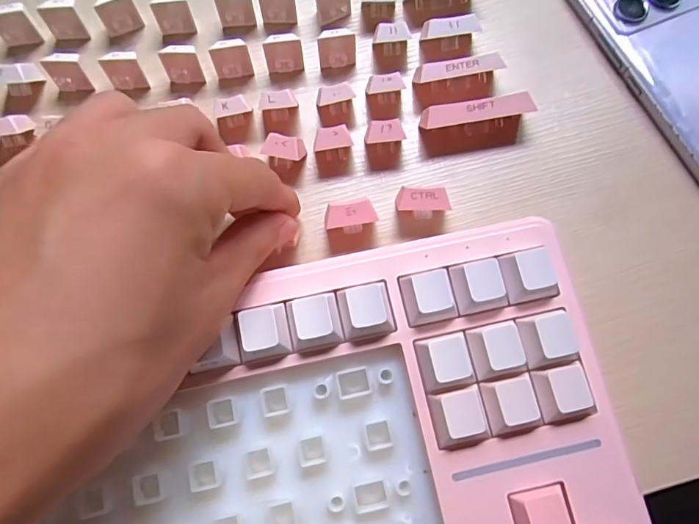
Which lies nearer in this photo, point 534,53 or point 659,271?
point 659,271

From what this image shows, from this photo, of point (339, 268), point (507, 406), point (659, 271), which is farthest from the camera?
point (659, 271)

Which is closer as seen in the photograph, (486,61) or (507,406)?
(507,406)

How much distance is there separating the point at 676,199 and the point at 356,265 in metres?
0.151

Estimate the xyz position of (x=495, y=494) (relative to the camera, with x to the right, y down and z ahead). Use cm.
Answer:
(4.9, 7.9, 16.1)

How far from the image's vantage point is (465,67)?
0.720 feet

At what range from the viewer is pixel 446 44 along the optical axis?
0.779 ft

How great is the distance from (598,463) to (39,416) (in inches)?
6.61

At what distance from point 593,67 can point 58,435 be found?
10.25 inches

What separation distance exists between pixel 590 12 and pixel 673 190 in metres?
0.098

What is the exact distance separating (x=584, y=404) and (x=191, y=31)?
245mm

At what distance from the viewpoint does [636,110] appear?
22.5 centimetres

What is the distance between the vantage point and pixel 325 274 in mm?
178

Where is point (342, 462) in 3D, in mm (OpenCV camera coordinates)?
(-2, 71, 169)

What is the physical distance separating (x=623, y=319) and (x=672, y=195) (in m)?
0.062

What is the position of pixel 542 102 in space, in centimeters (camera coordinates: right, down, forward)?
(9.4, -7.8, 23.1)

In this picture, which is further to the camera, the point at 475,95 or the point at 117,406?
the point at 475,95

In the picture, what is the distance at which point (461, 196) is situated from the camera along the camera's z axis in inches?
8.55

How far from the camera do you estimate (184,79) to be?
228 millimetres

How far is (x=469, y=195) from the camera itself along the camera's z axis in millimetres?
217

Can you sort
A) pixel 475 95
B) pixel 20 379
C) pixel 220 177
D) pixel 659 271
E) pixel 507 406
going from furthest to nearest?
pixel 475 95, pixel 659 271, pixel 507 406, pixel 220 177, pixel 20 379

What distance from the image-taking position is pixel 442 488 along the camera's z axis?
0.527ft

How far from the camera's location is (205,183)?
12.7cm
